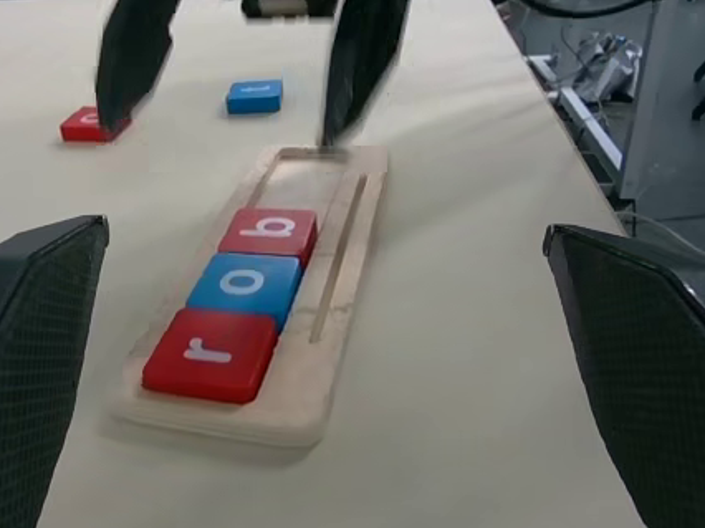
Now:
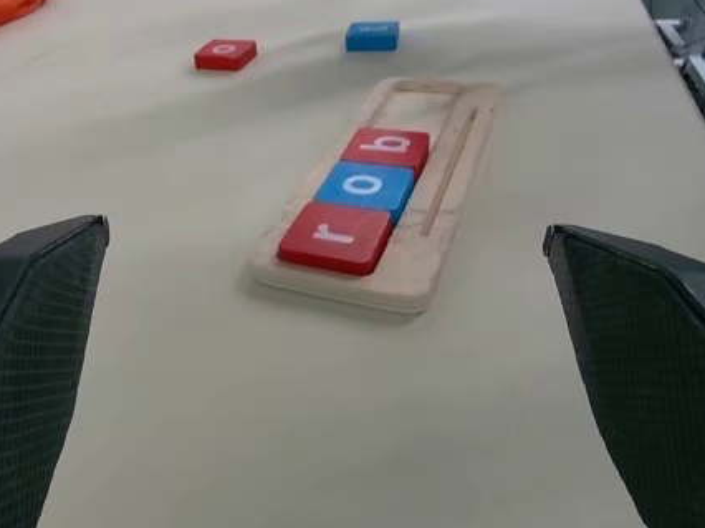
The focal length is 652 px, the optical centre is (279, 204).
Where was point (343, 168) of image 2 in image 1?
[220, 261]
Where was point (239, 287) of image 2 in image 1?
[96, 428]
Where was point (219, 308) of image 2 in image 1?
[71, 459]
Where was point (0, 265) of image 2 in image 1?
on the gripper
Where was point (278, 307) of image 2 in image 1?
[145, 450]
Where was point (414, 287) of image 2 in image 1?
[304, 414]
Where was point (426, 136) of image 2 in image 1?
[312, 215]
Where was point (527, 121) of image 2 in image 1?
[418, 189]
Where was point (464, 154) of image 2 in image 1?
[353, 235]
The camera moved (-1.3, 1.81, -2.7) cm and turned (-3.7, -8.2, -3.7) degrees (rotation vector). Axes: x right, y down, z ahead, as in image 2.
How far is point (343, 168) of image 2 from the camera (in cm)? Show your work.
Same point in image 1: (220, 261)
Lens distortion: small
Without the rotation = (220, 261) rotated by (3.7, 8.2, 3.7) degrees = (311, 218)
Disparity in y = 218 - 168 = 50 px
Pixels from centre = 218 - 204 = 14 px
Depth = (focal length * move down - pixels from centre * move ahead) / disparity = (652 * 1.81 - 14 * (-2.7)) / 50 = (1180.12 - (-37.8)) / 50 = 1217.92 / 50 = 24.4 cm
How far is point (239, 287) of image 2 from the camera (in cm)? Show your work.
Same point in image 1: (96, 428)
Lens distortion: small
Without the rotation = (96, 428) rotated by (3.7, 8.2, 3.7) degrees = (184, 367)
Disparity in y = 367 - 287 = 80 px
Pixels from centre = 367 - 204 = 163 px
Depth = (focal length * move down - pixels from centre * move ahead) / disparity = (652 * 1.81 - 163 * (-2.7)) / 80 = (1180.12 - (-440.1)) / 80 = 1620.22 / 80 = 20.3 cm
